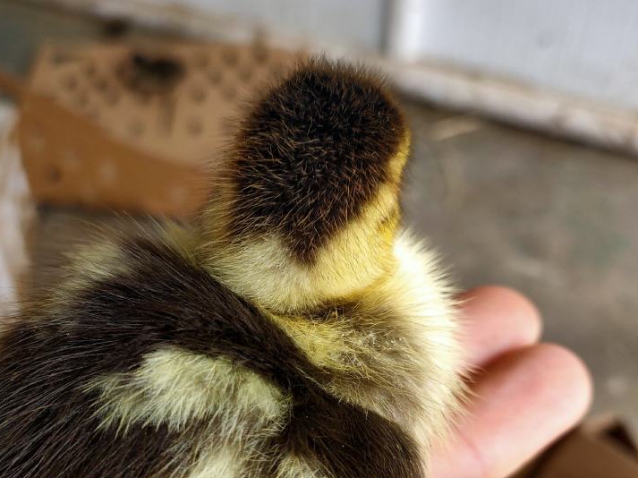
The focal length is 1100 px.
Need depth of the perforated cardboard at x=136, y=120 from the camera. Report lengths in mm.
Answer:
I'd say 906 mm.
